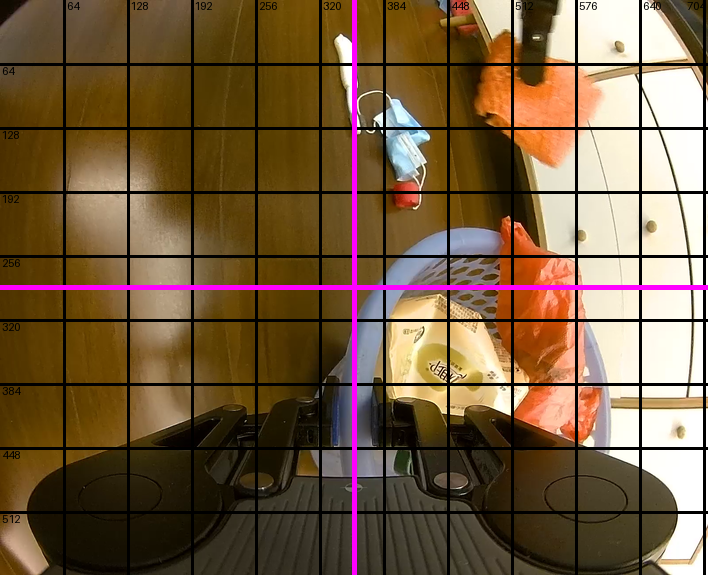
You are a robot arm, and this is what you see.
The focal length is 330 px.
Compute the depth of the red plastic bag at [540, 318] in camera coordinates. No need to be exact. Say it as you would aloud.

seven inches

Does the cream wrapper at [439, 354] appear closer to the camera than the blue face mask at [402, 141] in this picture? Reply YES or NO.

YES

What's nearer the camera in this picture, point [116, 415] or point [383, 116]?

point [116, 415]

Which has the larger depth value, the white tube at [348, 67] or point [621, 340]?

point [621, 340]

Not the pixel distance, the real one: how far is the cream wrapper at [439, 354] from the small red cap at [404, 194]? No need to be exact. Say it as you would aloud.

twelve inches

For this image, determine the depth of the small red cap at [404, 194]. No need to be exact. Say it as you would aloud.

seventeen inches

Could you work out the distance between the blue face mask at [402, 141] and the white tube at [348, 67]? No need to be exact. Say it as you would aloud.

five inches

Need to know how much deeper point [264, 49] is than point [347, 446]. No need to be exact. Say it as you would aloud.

seven inches

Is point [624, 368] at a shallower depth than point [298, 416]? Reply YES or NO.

NO

